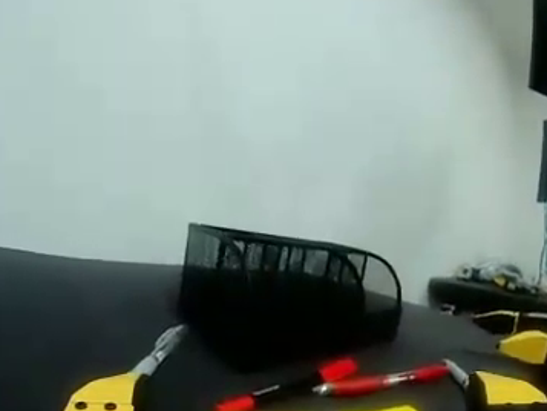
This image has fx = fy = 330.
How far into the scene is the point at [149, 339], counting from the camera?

~245mm

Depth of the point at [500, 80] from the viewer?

~1412mm

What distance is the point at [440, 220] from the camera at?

~1151mm

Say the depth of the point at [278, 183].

~732mm

